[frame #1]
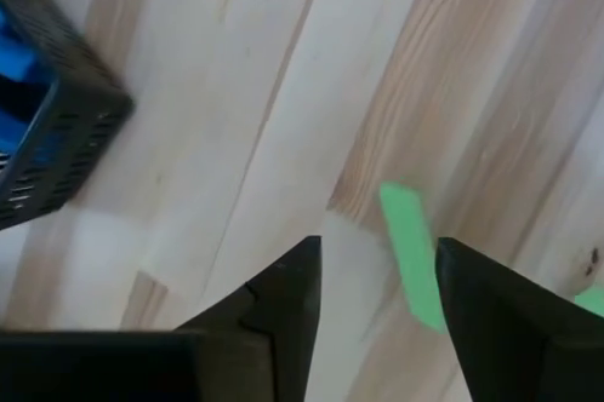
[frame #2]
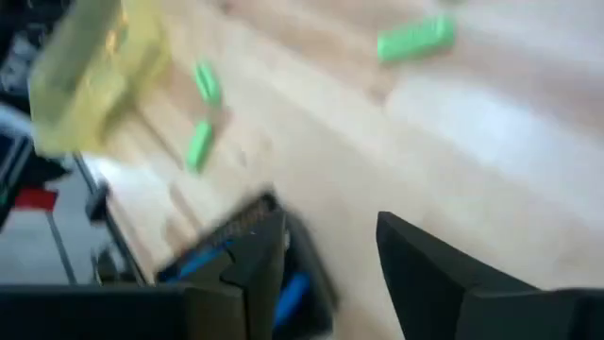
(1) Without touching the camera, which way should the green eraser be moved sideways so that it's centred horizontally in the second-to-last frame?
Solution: Left.
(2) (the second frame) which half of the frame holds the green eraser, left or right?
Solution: Right.
